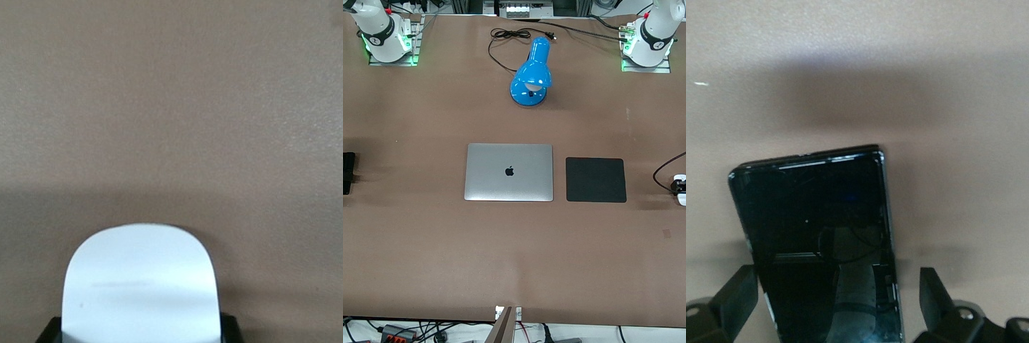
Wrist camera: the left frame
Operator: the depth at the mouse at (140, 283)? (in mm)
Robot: 142
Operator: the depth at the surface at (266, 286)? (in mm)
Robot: 152
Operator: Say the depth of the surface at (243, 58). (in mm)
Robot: 153
